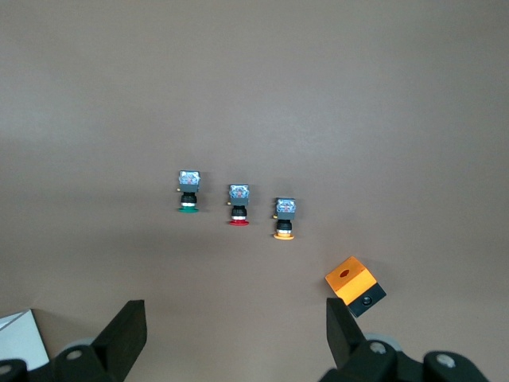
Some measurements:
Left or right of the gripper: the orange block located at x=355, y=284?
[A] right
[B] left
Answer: [A]
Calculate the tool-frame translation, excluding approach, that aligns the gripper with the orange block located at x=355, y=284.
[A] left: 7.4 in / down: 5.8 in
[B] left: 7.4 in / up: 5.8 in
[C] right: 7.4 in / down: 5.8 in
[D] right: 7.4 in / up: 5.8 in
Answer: [C]
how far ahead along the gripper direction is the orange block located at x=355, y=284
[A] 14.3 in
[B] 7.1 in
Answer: [A]
